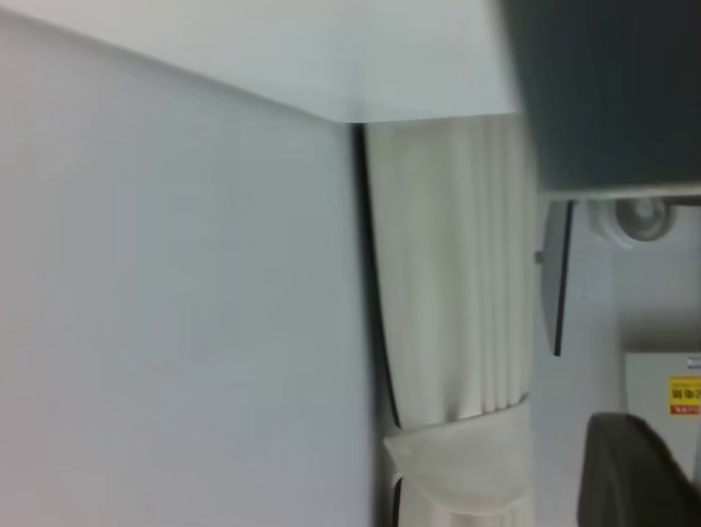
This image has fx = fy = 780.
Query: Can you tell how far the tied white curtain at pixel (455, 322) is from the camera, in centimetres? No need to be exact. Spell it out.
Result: Eighty-six centimetres
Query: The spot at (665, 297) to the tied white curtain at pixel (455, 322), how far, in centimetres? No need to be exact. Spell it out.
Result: Two hundred fifty-five centimetres
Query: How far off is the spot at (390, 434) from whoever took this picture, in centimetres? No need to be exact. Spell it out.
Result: Ninety-four centimetres
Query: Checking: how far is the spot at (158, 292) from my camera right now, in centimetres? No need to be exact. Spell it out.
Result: Forty-three centimetres
